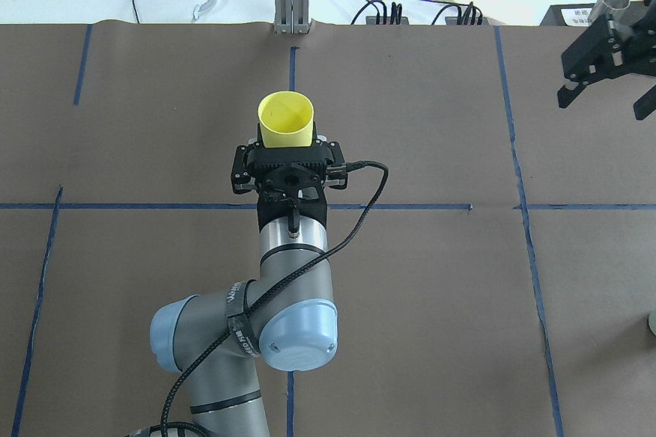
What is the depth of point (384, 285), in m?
0.850
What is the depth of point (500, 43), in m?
1.026
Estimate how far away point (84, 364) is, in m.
0.797
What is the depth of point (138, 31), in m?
1.028
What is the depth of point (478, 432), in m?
0.767
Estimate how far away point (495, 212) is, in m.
0.897
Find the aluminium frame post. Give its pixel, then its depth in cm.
(291, 16), 99.3 cm
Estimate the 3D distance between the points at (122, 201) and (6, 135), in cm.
26.1
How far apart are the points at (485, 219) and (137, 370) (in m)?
0.619
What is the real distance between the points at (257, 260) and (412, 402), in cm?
33.1
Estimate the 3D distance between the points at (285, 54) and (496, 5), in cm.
52.8
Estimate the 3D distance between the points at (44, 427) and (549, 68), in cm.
108.2
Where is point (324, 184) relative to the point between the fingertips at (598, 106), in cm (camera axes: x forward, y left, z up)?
6.4, 29.5, -7.4
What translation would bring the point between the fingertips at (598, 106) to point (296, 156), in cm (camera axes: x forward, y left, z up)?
-4.3, 32.7, -6.3
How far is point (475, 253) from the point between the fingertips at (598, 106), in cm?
33.6
